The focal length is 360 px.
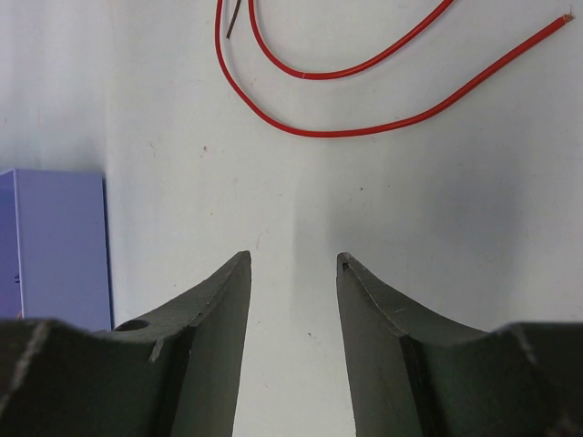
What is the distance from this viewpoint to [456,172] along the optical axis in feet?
0.50

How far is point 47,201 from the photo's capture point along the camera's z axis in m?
0.30

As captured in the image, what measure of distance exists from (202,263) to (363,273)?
171 mm

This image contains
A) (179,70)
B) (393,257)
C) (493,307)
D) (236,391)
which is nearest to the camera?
(236,391)

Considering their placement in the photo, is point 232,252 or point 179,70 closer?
point 232,252

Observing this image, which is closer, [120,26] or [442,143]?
[442,143]

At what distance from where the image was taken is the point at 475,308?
150 millimetres

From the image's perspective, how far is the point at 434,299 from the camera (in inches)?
6.29

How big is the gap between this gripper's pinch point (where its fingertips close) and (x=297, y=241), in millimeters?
57

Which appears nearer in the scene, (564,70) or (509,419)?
(509,419)

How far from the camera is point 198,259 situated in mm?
263

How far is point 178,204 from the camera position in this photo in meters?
0.28

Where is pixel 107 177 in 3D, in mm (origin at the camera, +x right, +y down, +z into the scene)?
(-182, -42, 342)

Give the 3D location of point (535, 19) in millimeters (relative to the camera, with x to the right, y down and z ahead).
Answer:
(90, -76, 133)

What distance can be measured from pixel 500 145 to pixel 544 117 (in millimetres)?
17

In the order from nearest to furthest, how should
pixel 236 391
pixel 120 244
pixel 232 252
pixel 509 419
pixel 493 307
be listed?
pixel 509 419 → pixel 236 391 → pixel 493 307 → pixel 232 252 → pixel 120 244

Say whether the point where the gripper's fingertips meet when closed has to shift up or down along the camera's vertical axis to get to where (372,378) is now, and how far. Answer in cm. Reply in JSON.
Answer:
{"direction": "down", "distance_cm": 1.9}

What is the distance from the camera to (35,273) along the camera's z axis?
299 mm

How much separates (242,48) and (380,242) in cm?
15.0

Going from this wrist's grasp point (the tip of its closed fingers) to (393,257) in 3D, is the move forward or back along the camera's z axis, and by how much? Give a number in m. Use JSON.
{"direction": "forward", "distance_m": 0.022}

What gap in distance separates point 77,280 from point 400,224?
0.983 feet

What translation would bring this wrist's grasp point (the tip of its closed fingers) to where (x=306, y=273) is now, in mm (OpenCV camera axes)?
(7, 13, 53)

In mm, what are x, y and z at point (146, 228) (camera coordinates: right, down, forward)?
(-128, 6, 304)

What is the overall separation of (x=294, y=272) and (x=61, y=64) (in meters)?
0.39

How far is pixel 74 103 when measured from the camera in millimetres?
381

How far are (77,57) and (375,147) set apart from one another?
0.36m

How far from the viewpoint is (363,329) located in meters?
0.09
